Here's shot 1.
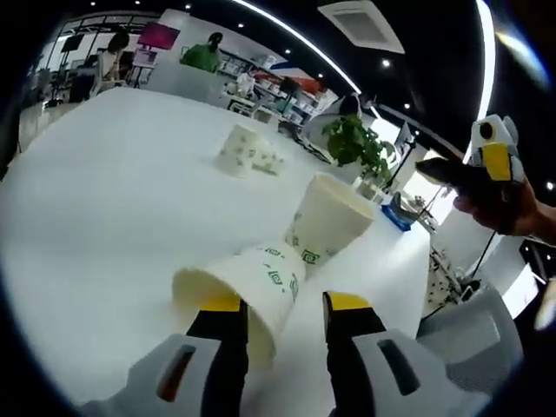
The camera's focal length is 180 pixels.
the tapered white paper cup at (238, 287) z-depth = 0.08 meters
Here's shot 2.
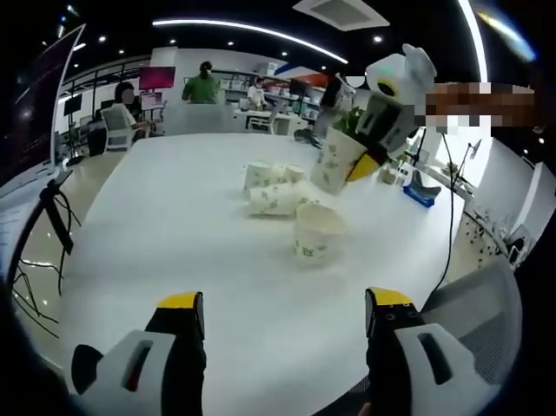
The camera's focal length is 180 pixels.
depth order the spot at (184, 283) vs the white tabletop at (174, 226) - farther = The white tabletop at (174, 226)
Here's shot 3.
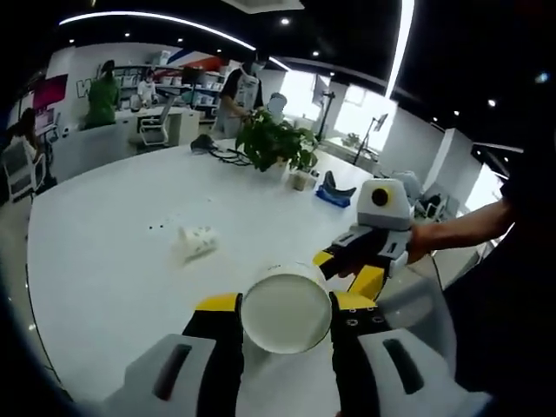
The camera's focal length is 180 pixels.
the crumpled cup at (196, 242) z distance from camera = 0.37 meters
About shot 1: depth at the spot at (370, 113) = 5.22 meters
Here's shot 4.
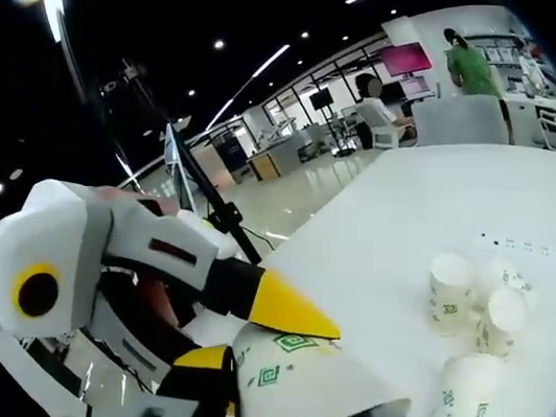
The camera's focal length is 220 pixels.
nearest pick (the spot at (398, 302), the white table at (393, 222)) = The spot at (398, 302)
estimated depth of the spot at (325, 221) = 0.60 meters
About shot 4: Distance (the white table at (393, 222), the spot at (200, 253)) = 0.46 meters
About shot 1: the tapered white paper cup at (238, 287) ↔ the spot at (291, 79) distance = 4.45 meters
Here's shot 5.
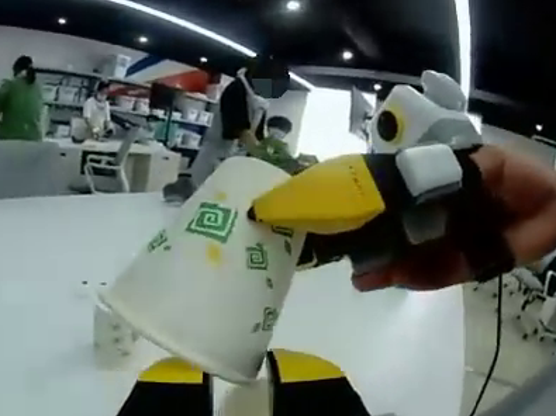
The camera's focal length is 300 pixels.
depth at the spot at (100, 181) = 2.29 meters
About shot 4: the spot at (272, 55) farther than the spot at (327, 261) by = 3.04 meters
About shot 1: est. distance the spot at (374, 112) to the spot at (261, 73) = 3.87 meters
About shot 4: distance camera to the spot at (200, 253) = 0.09 meters
